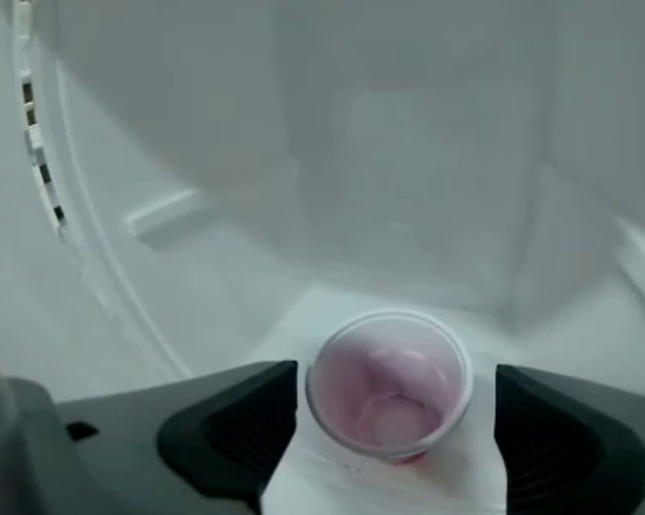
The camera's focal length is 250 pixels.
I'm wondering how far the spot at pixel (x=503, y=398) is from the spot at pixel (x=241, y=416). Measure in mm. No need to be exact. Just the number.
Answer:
75
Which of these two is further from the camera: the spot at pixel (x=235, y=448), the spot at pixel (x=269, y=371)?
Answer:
spot at pixel (x=269, y=371)
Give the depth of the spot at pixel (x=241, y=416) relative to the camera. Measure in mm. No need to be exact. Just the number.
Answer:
61
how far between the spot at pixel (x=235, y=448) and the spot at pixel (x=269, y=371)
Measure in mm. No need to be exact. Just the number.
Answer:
28
